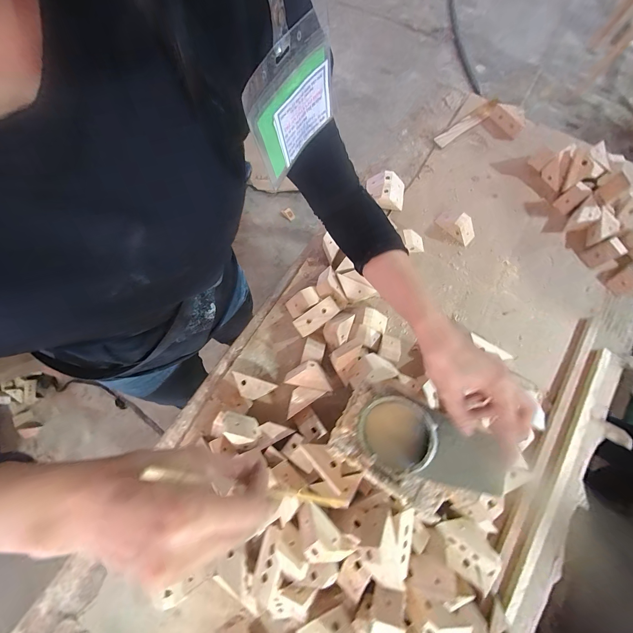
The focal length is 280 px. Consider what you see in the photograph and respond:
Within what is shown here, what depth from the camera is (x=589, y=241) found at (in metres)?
0.61

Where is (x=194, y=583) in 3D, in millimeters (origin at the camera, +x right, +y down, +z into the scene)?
(-185, 404, 429)

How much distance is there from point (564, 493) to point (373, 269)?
0.50m

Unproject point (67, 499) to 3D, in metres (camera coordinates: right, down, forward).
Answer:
(-0.153, 0.113, 0.174)

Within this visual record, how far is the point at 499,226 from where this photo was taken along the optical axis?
63.5 cm

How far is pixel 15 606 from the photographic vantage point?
1156 millimetres

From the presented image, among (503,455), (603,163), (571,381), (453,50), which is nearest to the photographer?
(503,455)

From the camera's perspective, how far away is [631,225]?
2.058ft

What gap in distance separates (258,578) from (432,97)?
1.07m

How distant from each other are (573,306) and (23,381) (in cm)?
201.8

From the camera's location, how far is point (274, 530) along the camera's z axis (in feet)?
1.38

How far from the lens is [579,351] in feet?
1.76

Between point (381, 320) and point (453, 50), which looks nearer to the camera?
point (381, 320)

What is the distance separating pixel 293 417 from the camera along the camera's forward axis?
1.628 ft

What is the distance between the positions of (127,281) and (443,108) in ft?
2.85

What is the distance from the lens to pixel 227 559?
404 millimetres

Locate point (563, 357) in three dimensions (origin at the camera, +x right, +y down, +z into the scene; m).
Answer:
(0.465, 0.076, 0.533)

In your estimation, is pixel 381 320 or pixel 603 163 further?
pixel 603 163

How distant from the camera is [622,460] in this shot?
2.500ft

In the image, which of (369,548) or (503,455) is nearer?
(503,455)

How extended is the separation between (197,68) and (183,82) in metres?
0.01

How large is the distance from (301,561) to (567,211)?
2.765 feet

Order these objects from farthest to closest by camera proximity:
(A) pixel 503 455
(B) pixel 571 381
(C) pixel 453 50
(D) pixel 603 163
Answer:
(C) pixel 453 50, (D) pixel 603 163, (B) pixel 571 381, (A) pixel 503 455
